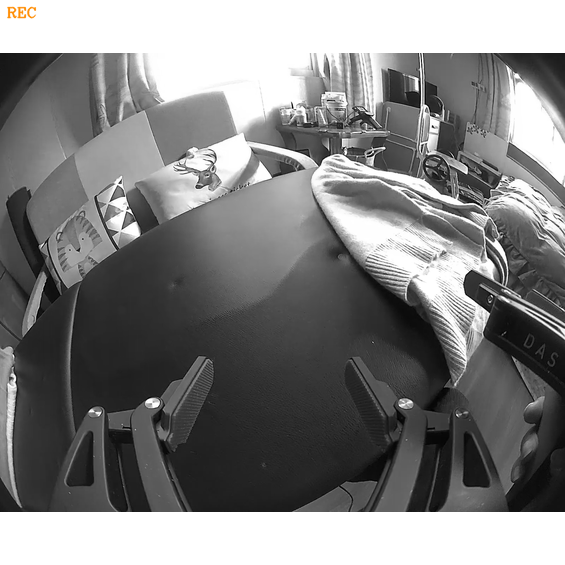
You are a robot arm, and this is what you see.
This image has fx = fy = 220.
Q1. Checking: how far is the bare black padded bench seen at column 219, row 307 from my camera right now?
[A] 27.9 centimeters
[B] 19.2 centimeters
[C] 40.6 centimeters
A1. A

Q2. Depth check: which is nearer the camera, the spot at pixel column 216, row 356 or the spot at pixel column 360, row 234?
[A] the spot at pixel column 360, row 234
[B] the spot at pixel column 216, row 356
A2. B

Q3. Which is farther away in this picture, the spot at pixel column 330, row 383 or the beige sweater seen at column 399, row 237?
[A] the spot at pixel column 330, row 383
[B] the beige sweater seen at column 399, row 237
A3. B

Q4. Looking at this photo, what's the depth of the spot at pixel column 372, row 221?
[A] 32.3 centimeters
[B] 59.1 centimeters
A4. A

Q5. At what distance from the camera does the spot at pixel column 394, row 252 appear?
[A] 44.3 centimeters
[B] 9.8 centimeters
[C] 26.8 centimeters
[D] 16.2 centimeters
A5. C

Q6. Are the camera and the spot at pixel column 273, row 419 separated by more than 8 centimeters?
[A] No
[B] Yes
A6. B

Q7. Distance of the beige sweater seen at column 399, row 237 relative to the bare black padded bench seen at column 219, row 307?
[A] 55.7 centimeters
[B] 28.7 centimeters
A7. B

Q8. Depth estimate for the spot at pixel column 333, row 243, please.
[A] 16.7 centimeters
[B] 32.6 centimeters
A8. B

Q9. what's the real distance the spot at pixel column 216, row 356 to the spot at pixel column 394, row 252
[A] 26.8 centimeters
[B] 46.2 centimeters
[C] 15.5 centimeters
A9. A

